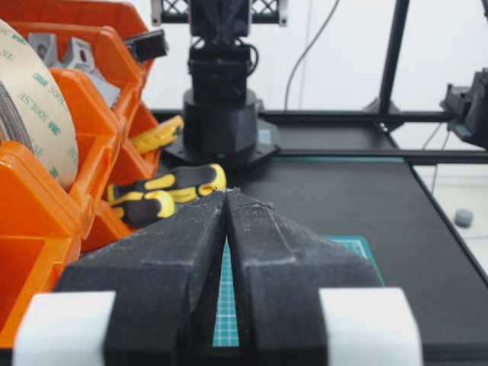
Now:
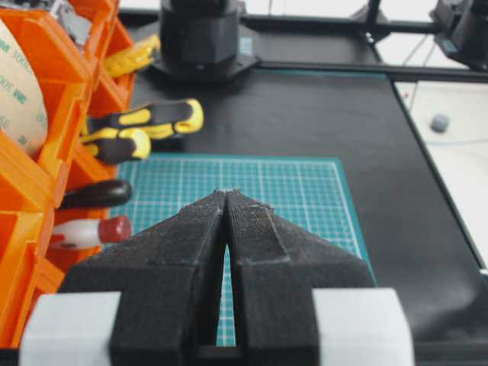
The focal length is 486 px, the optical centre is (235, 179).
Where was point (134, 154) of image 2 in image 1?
[159, 214]
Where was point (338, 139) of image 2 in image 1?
[362, 219]
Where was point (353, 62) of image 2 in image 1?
[371, 148]
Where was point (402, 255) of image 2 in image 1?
[440, 330]
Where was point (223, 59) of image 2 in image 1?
[242, 148]
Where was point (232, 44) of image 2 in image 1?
[251, 134]
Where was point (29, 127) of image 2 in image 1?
[61, 160]
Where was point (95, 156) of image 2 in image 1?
[121, 218]
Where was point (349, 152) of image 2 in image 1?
[374, 230]
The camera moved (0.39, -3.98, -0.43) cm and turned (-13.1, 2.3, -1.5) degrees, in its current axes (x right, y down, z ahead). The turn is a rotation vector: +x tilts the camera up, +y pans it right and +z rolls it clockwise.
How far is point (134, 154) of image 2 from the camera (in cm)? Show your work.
Match in image 1: (159, 214)
Lens distortion: small
Without the rotation = (159, 214) rotated by (13.1, -2.3, 1.5) degrees = (138, 100)
Disparity in y = 100 - 154 = -54 px
Pixels from centre = 100 - 179 = -79 px
Depth = (focal length · move down - pixels from centre · move ahead) / disparity = (486 · (-3.98) - (-79) · (-0.43)) / (-54) = (-1934.28 - 33.97) / (-54) = -1968.25 / (-54) = 36.4 cm
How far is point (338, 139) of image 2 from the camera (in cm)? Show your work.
Match in image 1: (362, 219)
Lens distortion: small
Without the rotation = (362, 219) rotated by (13.1, -2.3, 1.5) degrees = (342, 110)
Disparity in y = 110 - 139 = -29 px
Pixels from centre = 110 - 179 = -69 px
Depth = (focal length · move down - pixels from centre · move ahead) / disparity = (486 · (-3.98) - (-69) · (-0.43)) / (-29) = (-1934.28 - 29.67) / (-29) = -1963.95 / (-29) = 67.7 cm
